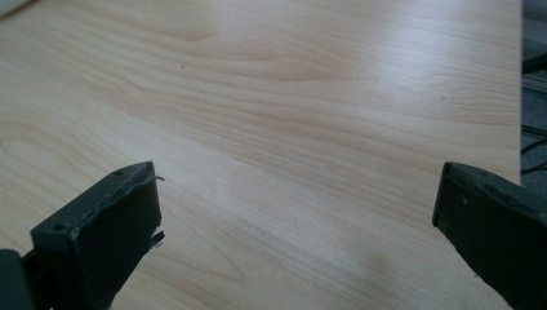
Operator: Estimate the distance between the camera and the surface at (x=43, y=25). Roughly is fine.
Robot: 0.21 meters.
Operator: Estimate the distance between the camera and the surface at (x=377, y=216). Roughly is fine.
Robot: 0.13 meters.
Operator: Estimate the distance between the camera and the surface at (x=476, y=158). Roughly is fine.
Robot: 0.14 meters.
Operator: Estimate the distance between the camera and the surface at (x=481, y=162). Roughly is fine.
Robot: 0.14 meters.
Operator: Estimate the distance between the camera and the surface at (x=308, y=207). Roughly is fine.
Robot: 0.13 meters.
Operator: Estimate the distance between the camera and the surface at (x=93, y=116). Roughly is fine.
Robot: 0.16 meters.
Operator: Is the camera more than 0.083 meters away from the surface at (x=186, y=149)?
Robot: Yes.
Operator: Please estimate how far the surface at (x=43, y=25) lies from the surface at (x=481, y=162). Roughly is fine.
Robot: 0.30 meters.
